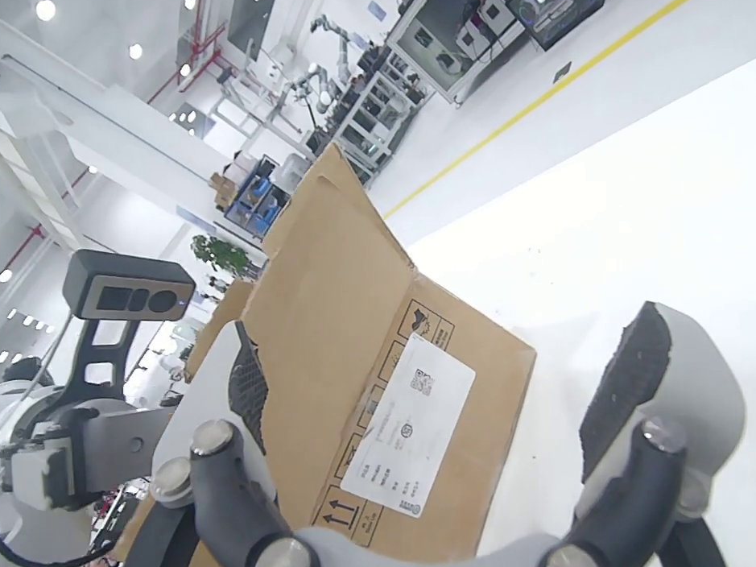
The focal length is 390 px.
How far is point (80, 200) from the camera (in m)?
6.294
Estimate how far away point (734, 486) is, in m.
0.207
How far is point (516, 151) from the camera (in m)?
2.176
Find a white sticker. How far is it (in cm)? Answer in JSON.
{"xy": [399, 454], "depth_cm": 30.4}
